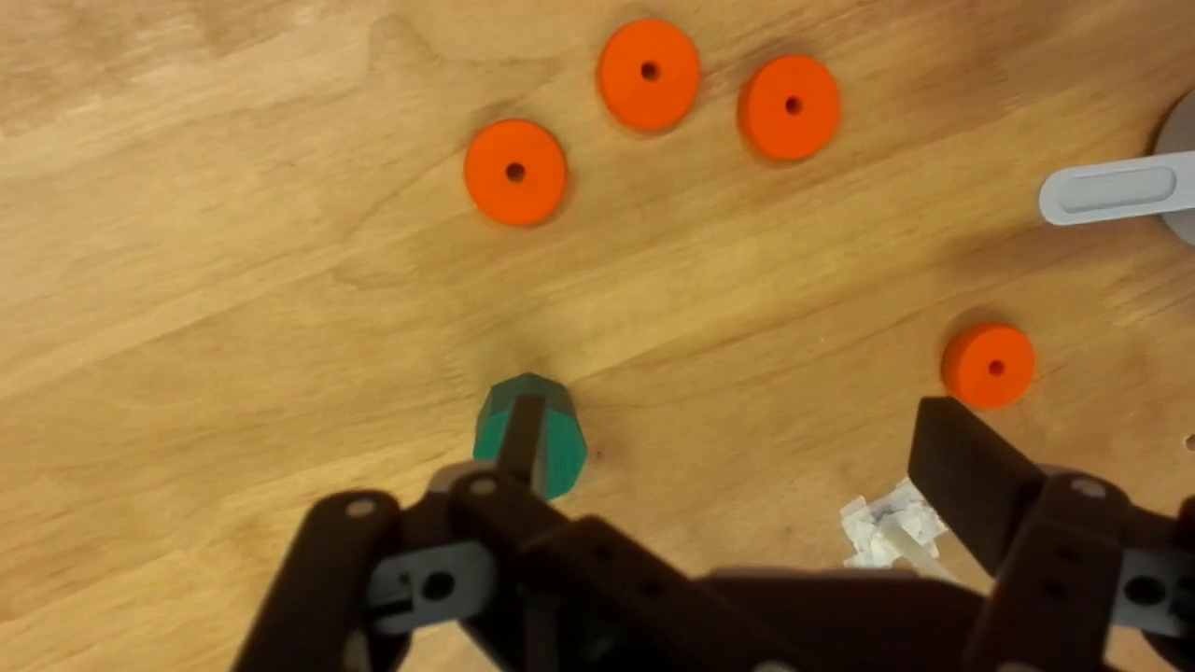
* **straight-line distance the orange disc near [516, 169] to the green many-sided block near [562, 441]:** 9.9 cm
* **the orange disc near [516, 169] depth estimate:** 24.8 cm
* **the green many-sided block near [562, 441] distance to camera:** 23.6 cm
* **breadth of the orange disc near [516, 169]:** 3.6 cm
